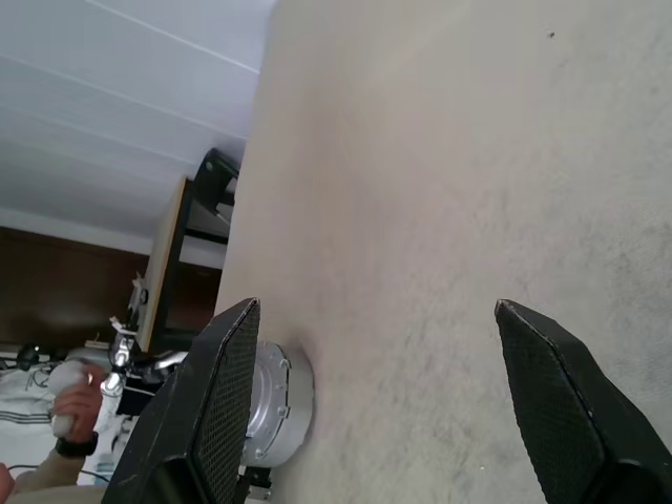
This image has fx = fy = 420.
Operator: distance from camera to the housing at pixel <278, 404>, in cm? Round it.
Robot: Seen from the camera, the housing at pixel <278, 404> lies at a depth of 29 centimeters.
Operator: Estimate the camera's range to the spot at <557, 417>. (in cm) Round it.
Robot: Measured from the camera, the spot at <557, 417> is 8 centimeters away.
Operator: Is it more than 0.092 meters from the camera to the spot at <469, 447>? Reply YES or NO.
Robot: YES
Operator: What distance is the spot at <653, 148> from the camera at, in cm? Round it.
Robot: The spot at <653, 148> sits 14 centimeters from the camera.
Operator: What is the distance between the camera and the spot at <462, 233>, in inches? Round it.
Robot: The distance from the camera to the spot at <462, 233> is 8 inches.
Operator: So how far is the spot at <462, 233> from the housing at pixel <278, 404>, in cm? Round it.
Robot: The Euclidean distance from the spot at <462, 233> to the housing at pixel <278, 404> measures 17 centimeters.
